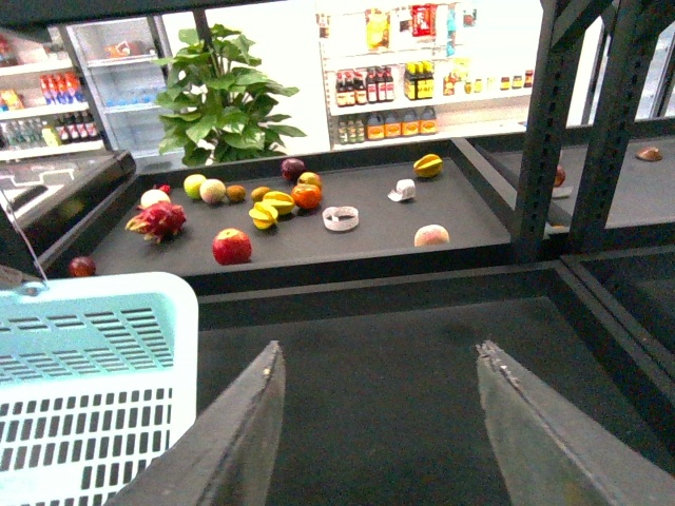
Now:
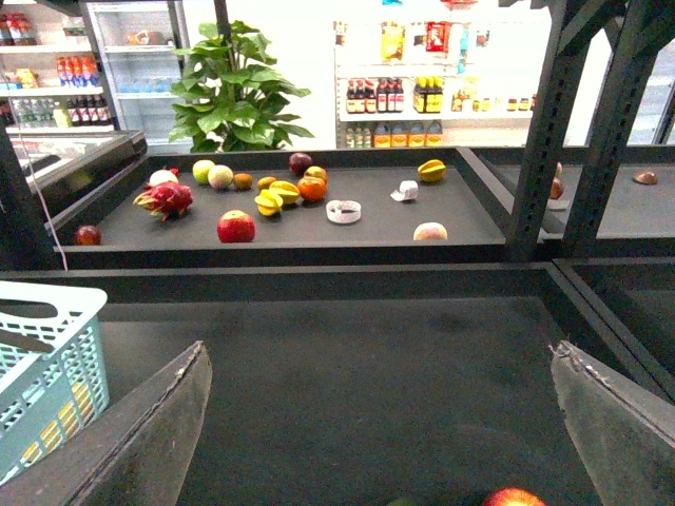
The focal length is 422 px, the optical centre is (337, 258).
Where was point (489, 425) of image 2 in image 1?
hidden
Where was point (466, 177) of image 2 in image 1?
[465, 170]
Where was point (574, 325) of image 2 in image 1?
[586, 325]
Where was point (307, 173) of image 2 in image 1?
[300, 180]
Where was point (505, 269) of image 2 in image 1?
[512, 271]
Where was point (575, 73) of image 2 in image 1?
[571, 64]
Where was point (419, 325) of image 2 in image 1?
[427, 338]
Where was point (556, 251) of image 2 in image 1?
[563, 247]
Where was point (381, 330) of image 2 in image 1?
[389, 347]
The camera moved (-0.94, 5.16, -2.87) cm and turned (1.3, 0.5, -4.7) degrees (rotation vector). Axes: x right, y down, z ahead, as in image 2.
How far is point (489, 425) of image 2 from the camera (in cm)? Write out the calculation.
Match in image 1: hidden, so can't triangulate
Estimated depth ~ 60.4 cm
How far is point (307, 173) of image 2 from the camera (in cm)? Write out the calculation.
Match in image 1: (300, 180)
Lens distortion: small
Without the rotation = (300, 180) rotated by (-1.3, -0.5, 4.7) degrees = (303, 187)
Parallax in y = 187 - 173 = 14 px
Pixels from centre = 187 - 258 = -71 px
Depth = (focal length * move down - pixels from centre * move ahead) / parallax = (422 * 5.16 - (-71) * (-2.87)) / 14 = (2177.52 - 203.77) / 14 = 1973.75 / 14 = 141.0 cm
